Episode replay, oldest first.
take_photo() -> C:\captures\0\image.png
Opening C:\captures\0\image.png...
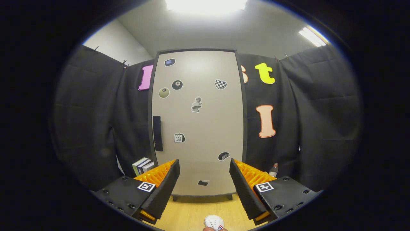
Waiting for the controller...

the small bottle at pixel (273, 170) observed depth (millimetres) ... 571
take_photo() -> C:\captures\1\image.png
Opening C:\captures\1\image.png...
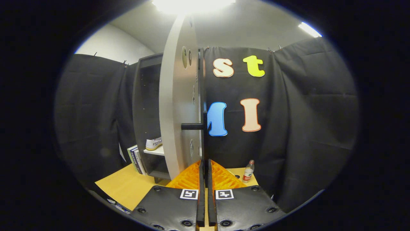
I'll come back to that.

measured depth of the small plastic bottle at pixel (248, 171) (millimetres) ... 267
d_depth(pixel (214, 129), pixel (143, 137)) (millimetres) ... 146
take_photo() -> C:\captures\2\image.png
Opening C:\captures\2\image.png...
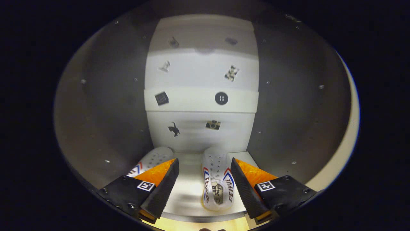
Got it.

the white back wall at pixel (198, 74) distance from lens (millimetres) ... 258
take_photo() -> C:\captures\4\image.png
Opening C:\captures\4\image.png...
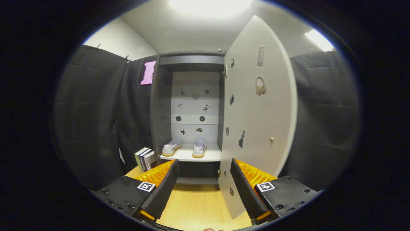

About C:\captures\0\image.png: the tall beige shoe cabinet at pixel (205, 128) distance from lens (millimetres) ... 376
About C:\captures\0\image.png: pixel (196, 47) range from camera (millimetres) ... 368
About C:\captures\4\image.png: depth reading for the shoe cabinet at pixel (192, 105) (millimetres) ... 735
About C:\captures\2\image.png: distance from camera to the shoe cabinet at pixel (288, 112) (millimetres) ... 167
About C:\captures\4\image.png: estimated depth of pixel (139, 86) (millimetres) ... 800
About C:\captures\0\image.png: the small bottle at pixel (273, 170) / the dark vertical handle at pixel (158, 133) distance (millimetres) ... 790
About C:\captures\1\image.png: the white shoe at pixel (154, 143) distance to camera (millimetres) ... 246
